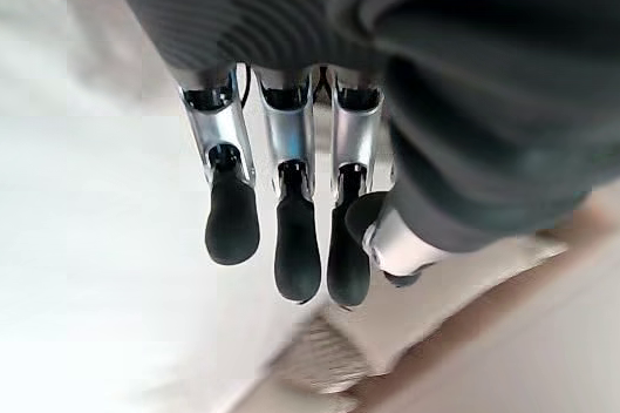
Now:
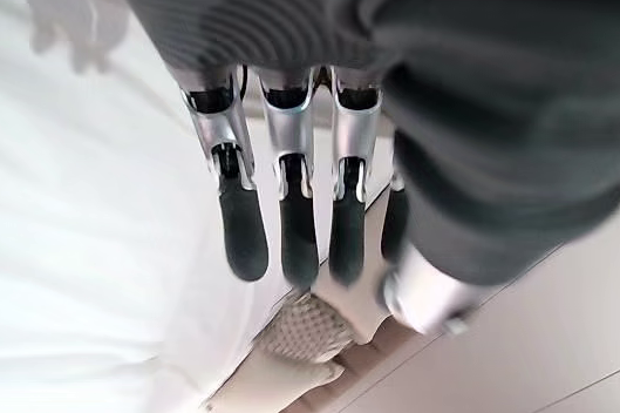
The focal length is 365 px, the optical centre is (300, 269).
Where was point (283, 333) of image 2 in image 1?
[294, 362]
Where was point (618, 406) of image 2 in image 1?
out of view
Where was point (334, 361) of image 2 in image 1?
[347, 393]
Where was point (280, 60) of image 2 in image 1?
on the gripper
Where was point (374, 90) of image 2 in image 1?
on the gripper
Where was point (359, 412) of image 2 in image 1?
out of view
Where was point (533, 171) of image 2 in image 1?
on the gripper
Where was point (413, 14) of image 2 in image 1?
on the gripper
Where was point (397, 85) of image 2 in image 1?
on the gripper
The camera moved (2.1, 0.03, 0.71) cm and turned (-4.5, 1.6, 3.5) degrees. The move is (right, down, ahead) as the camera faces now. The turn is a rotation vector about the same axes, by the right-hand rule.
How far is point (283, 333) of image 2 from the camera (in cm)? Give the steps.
Same point in image 1: (294, 362)
Lens distortion: small
Corrected for the turn = (294, 362) rotated by (4.5, -1.6, -3.5) degrees = (289, 333)
Disparity in x = 289 - 283 = 6 px, too small to triangulate
Estimated depth ≈ 112.1 cm
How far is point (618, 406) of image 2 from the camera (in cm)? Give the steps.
Same point in image 1: out of view, so can't triangulate
Estimated depth ≈ 101.7 cm
